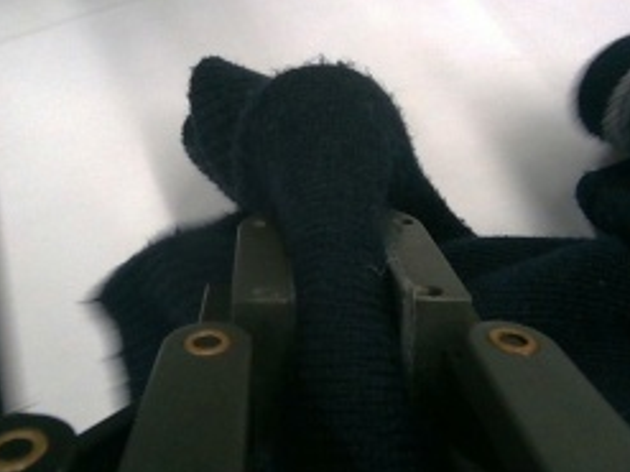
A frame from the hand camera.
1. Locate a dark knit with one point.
(327, 172)
